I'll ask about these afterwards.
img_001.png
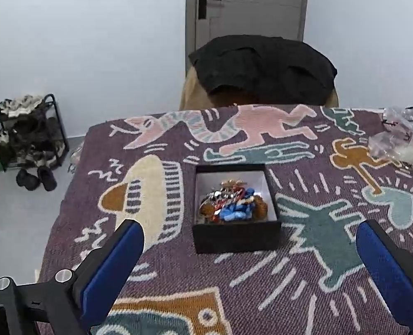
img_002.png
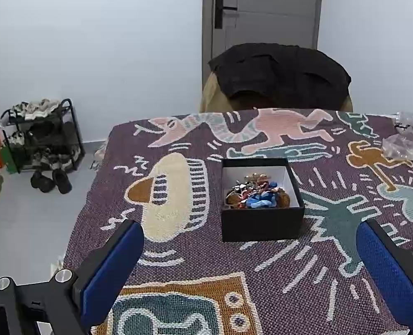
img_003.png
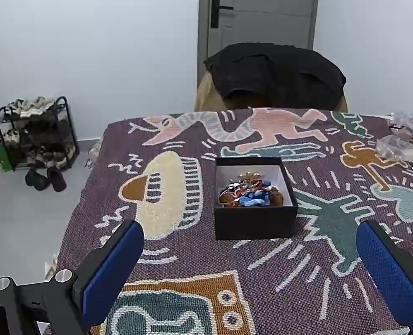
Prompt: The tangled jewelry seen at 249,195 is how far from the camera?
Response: Approx. 33.0 centimetres

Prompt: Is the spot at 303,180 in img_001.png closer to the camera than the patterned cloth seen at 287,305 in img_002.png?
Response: No

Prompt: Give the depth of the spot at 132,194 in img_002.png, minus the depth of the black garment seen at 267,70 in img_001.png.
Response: -33.5 centimetres

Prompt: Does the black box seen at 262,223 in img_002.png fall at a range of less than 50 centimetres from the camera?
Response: Yes

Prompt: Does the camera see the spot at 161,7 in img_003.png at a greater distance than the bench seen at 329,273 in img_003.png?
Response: Yes

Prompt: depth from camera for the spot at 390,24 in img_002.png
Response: Approx. 87.6 centimetres

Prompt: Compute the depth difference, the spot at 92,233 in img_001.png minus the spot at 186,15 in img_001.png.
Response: Approx. -112.5 centimetres

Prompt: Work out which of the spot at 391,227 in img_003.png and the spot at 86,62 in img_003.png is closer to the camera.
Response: The spot at 391,227 in img_003.png

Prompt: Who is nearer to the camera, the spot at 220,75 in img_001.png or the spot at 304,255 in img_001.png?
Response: The spot at 304,255 in img_001.png

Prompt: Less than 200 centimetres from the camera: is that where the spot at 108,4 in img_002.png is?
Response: Yes

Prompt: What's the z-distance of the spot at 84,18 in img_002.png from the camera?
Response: Approx. 139.2 centimetres

